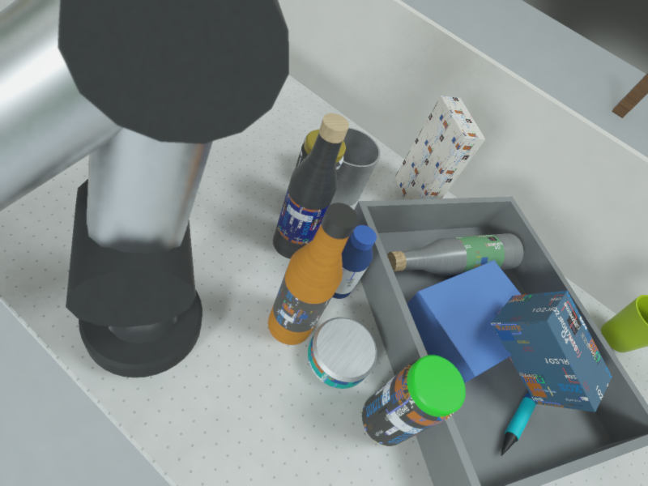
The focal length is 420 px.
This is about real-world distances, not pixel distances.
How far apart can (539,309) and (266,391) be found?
348 mm

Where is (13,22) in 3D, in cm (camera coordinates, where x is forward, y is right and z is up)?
(19.5, -14.4, 10.3)

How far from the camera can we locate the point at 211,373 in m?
0.497

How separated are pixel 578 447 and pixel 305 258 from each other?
46.8 cm

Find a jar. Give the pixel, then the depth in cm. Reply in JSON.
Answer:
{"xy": [414, 401], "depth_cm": 40.3}

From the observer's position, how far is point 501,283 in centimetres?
62.5

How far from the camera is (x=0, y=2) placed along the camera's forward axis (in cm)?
78.3

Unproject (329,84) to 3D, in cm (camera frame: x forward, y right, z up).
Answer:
(123.0, 1.5, 46.4)

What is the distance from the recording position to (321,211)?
0.544 m

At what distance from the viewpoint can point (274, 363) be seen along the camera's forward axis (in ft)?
1.719

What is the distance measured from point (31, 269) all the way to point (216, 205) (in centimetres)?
24.9

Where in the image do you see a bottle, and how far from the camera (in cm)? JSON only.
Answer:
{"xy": [312, 278], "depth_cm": 42.7}

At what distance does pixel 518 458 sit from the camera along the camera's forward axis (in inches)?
21.06

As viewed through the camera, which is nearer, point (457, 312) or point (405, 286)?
point (457, 312)

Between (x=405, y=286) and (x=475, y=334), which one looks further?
(x=405, y=286)

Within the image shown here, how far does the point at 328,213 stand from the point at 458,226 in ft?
1.447

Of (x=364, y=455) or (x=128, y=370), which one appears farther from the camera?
(x=364, y=455)

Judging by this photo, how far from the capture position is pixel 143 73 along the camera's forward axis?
192mm

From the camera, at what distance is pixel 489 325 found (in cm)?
57.2
